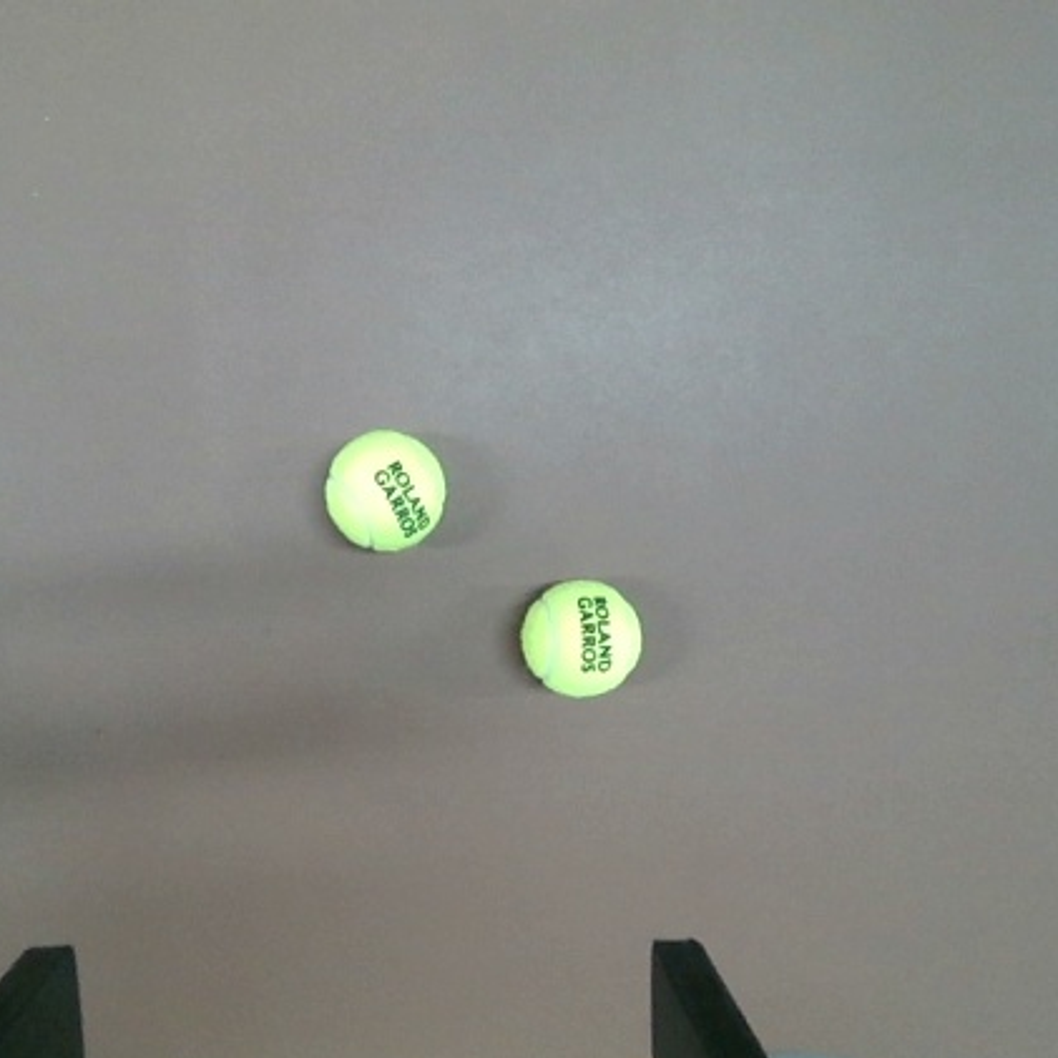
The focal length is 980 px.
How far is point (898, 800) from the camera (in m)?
0.627
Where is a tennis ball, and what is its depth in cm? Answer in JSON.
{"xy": [388, 483], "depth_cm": 53.4}
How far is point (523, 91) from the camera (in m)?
0.549
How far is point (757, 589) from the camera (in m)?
0.602
